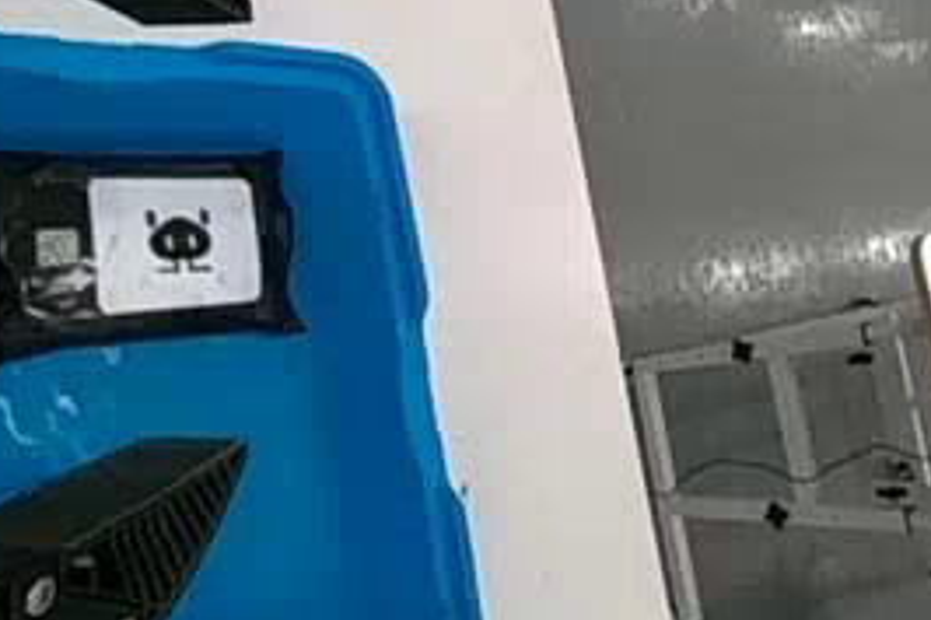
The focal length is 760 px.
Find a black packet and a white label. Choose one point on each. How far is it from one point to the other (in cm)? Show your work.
Black packet: pixel (117, 250), depth ≈ 31.3 cm
White label: pixel (173, 225), depth ≈ 32.8 cm
Gap across the image ≈ 1.9 cm
Depth gap = 32.8 − 31.3 = 1.5 cm
Distance = √(gap across the image² + depth gap²) = √(1.9² + 1.5²) = 2.4 cm
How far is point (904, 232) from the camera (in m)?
2.465
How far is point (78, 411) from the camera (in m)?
0.316
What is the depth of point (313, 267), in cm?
38.1
